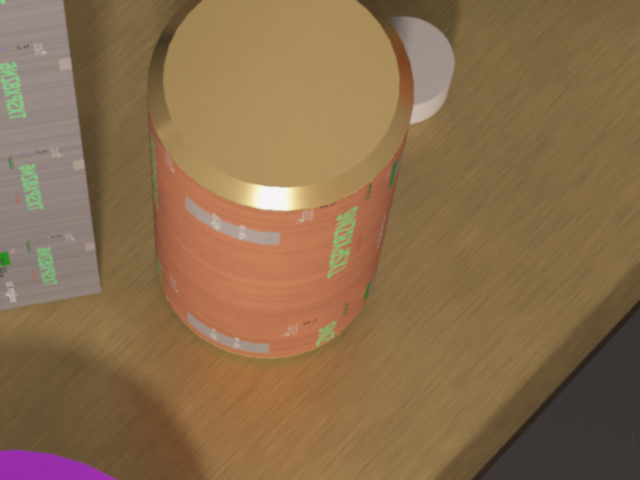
**I need to know: is the can @ (274, 165) nearer the camera than the spot at pixel (168, 278) is?**
yes

**I need to know: is the spot at pixel (81, 84) nearer the camera than the spot at pixel (313, 234) is?**
no

**How far back from the lens is the spot at pixel (305, 282)? Answer in mm. Digits only.**
545

**What distance separates the spot at pixel (94, 448) from the camera? Answer in mm. Digits only.**
593

**800 mm: is the spot at pixel (331, 282) farther than that from the camera?**
no

**Could you estimate how far the spot at pixel (107, 415) is from the camera? Answer in mm. Digits only.**
596

